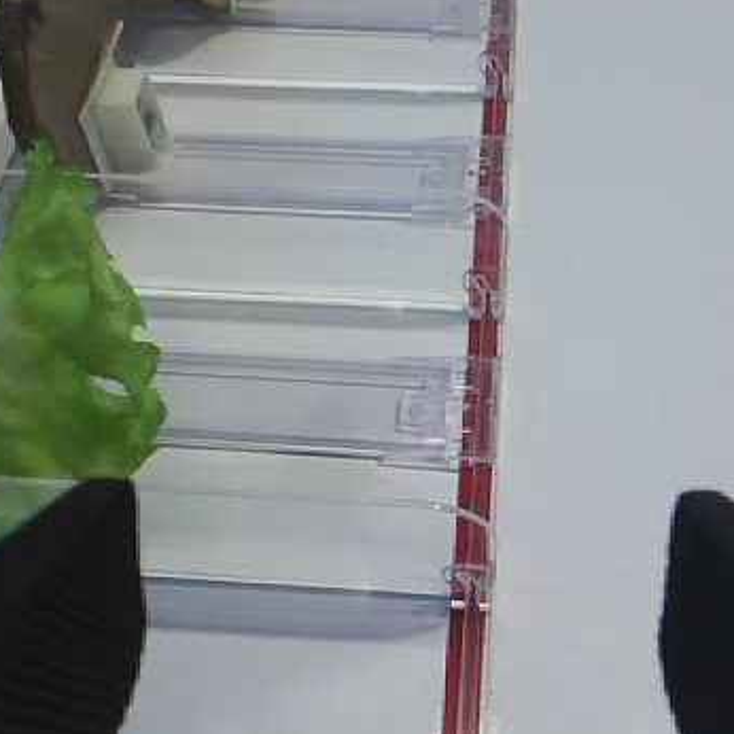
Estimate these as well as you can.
Needed: the hand-frame displacement taking the fingertips to the red strip near (x=467, y=548). Measure in mm. -> right: 16 millimetres / down: 101 millimetres / forward: 148 millimetres
